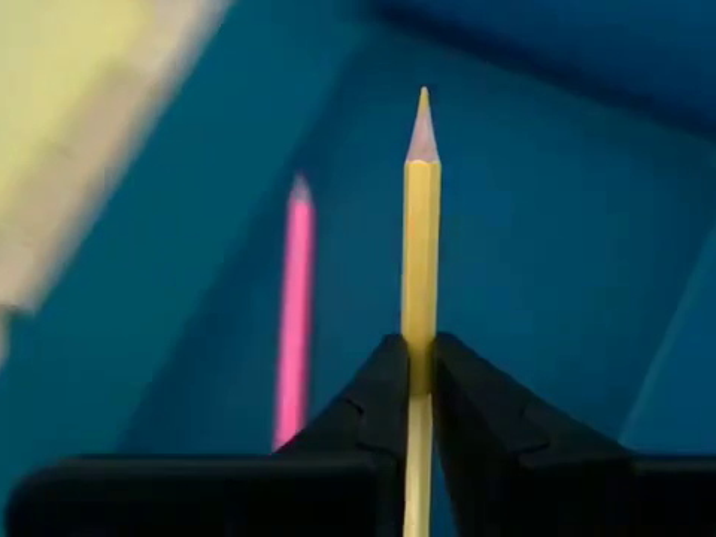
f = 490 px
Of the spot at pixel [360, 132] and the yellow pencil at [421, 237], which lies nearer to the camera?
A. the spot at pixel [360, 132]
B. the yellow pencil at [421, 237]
B
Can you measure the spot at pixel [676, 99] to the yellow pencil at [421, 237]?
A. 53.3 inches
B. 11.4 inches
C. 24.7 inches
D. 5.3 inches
D
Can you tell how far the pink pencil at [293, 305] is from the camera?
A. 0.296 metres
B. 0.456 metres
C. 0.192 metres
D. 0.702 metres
C
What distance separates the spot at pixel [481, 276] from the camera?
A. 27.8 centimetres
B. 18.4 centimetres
B
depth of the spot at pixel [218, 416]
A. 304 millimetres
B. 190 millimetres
B
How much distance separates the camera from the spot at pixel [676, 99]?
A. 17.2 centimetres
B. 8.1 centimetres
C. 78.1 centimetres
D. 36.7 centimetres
A
